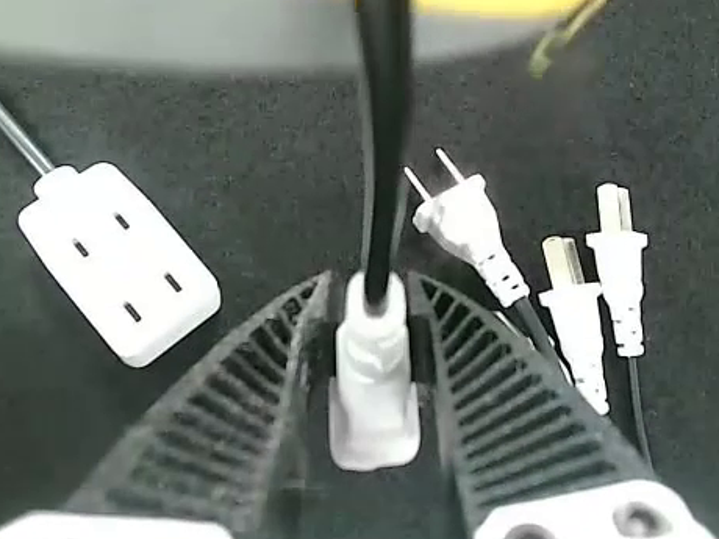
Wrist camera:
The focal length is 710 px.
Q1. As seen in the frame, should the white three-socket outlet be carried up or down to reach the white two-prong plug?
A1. down

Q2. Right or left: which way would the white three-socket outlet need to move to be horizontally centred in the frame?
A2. right

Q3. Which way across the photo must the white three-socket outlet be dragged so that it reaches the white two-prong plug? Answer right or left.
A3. right

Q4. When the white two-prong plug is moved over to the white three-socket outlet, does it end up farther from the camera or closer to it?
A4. farther

